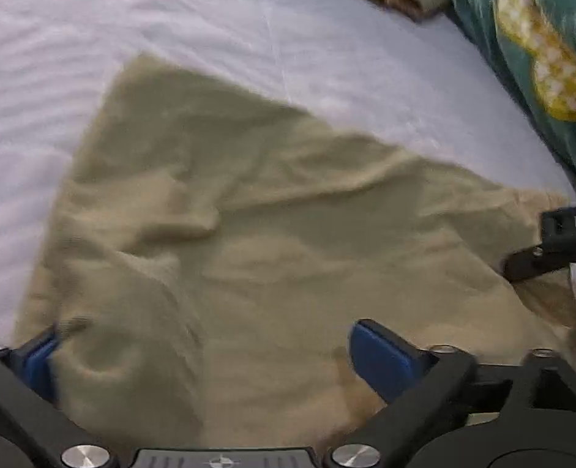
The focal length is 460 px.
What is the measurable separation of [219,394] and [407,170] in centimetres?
17.8

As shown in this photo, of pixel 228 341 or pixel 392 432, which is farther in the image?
pixel 228 341

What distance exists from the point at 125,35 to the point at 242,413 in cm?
26.7

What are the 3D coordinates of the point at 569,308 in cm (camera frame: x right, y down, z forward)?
(19.2, 5.1, 26.8)

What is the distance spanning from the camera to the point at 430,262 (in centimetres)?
22.9

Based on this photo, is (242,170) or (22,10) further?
(22,10)

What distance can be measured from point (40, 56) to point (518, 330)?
323 millimetres

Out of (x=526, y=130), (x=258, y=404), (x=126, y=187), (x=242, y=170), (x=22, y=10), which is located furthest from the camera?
(x=526, y=130)

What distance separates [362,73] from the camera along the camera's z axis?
15.10 inches

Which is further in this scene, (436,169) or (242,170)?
(436,169)

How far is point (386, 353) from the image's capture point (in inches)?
5.18

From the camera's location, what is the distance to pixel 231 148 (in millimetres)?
235

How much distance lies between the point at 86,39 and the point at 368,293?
0.246m

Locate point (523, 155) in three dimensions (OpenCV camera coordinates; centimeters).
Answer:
(24.2, -7.6, 42.3)

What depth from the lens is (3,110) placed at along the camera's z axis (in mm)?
212

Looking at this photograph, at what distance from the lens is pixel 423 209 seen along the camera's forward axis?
25.8 cm

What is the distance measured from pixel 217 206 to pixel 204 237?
0.018 meters

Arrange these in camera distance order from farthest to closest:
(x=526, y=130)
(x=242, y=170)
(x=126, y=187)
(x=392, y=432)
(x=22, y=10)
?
(x=526, y=130), (x=22, y=10), (x=242, y=170), (x=126, y=187), (x=392, y=432)

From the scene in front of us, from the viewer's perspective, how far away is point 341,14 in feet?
1.517

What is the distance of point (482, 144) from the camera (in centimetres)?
39.5

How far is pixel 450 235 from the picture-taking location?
0.248 m

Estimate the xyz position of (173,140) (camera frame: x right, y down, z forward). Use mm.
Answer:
(-56, -46, 218)

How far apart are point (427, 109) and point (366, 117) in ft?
0.295
